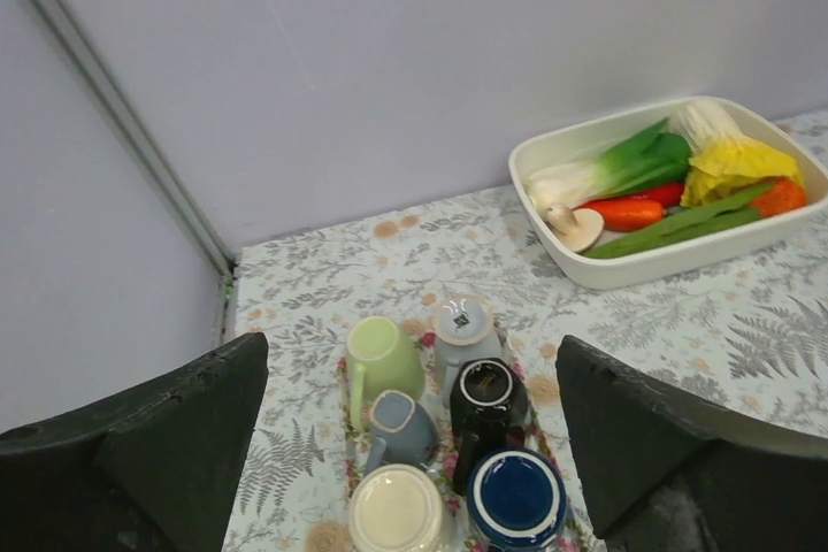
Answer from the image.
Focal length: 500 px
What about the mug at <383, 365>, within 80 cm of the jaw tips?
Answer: Yep.
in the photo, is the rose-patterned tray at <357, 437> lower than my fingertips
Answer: Yep.
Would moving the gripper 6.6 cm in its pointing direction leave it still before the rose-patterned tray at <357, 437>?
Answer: Yep.
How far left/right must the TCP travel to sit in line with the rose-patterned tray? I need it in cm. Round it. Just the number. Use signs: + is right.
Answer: -6
